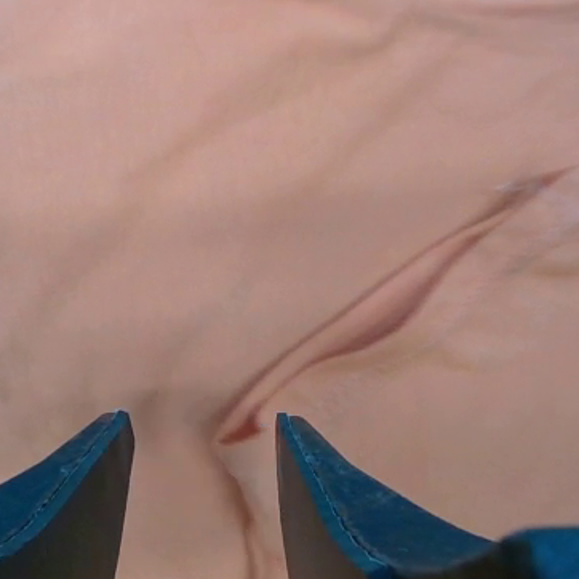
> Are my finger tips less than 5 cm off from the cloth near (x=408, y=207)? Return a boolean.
false
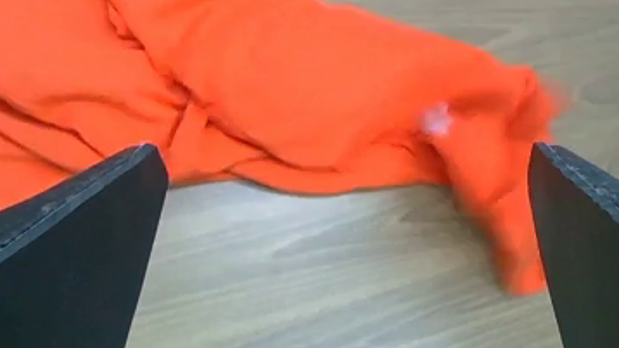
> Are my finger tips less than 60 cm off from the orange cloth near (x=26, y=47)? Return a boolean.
true
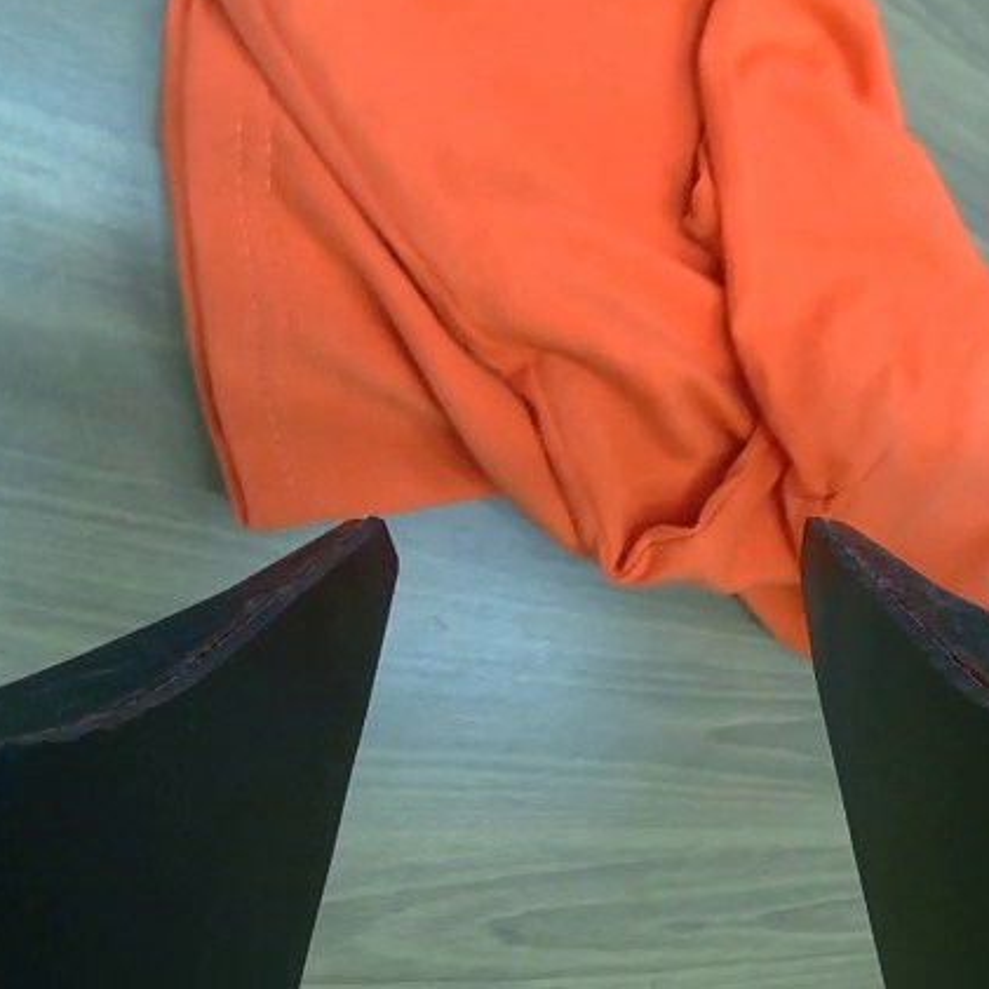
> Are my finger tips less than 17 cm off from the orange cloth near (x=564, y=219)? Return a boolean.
true
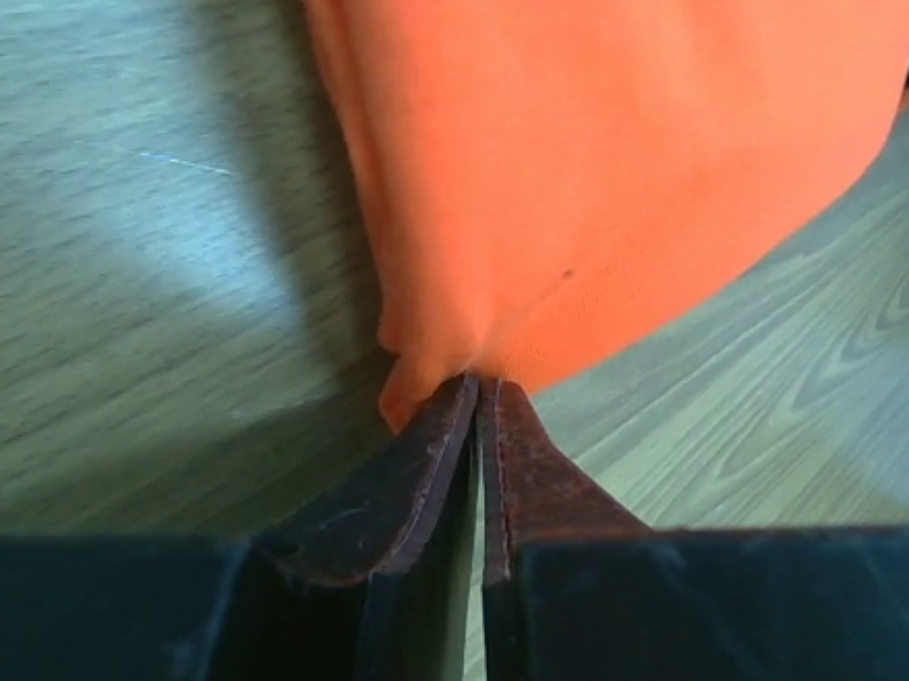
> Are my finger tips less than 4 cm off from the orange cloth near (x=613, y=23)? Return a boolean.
false
